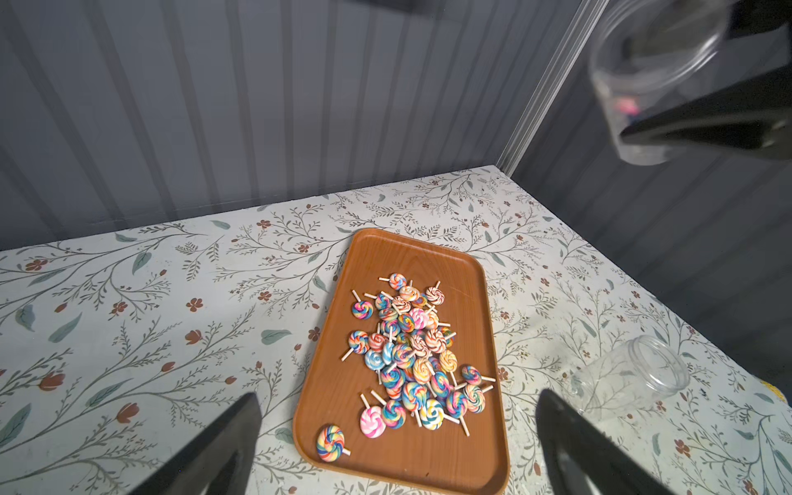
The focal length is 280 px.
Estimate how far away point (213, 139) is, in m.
0.36
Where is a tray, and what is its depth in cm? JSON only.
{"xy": [411, 253], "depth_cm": 45.8}
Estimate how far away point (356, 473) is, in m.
0.25
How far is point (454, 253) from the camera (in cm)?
47.0
